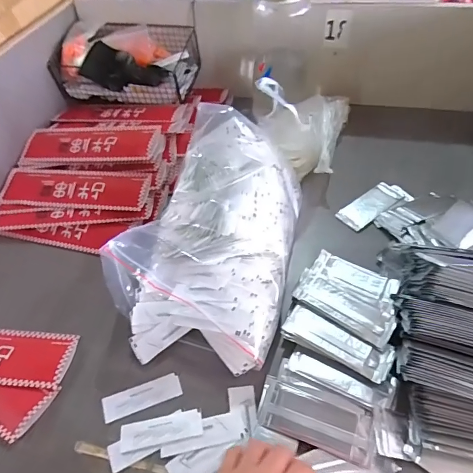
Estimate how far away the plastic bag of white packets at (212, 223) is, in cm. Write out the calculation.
Edge pixels: (235, 108), (235, 376)
Physical size ≈ 37.2 cm
Size in pixels = 376 - 108 = 268 px
Focal length ≈ 390 px
Distance from the camera = focal length * physical size / size in pixels = 390 * 37.2 / 268 = 54.1 cm
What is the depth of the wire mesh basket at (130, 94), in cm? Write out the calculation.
Edge pixels: (47, 61), (201, 67)
Physical size ≈ 30.8 cm
Size in pixels = sqrt((201 - 47)^2 + (67 - 61)^2) = 154 px
Distance from the camera = focal length * physical size / size in pixels = 390 * 30.8 / 154 = 78.0 cm
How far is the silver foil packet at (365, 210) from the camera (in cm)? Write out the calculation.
Edge pixels: (343, 223), (392, 186)
Physical size ≈ 10.3 cm
Size in pixels = sqrt((392 - 343)^2 + (223 - 186)^2) = 61 px
Distance from the camera = focal length * physical size / size in pixels = 390 * 10.3 / 61 = 65.9 cm
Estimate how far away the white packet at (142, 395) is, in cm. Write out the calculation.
Edge pixels: (103, 412), (180, 383)
Physical size ≈ 9.9 cm
Size in pixels = sqrt((180 - 103)^2 + (412 - 383)^2) = 82 px
Distance from the camera = focal length * physical size / size in pixels = 390 * 9.9 / 82 = 47.1 cm
